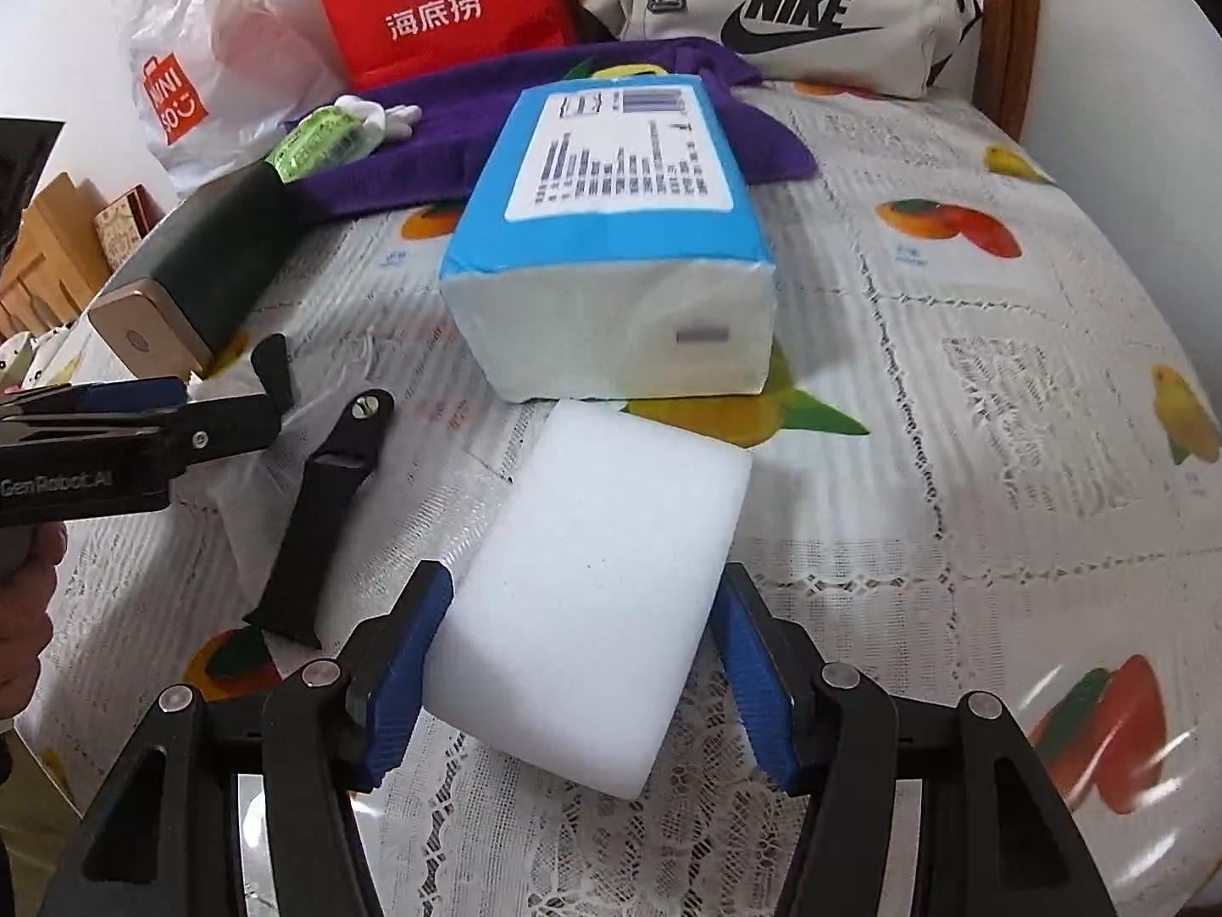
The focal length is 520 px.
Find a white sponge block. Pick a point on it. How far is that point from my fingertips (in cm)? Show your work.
Where the fingertips would meet: at (586, 582), depth ≈ 12.9 cm
White sponge block: at (563, 652), depth ≈ 9.2 cm
Ahead = object depth - fingertip depth = 9.2 - 12.9 = -3.7 cm
Right of the fingertips ≈ -0.5 cm
Down from the fingertips ≈ 0.4 cm
Total distance = √(ahead² + right² + down²) = √((-3.7)² + (-0.5)² + 0.4²) = 3.8 cm
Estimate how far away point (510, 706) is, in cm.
8.8
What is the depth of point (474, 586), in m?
0.101
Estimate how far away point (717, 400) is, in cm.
16.1
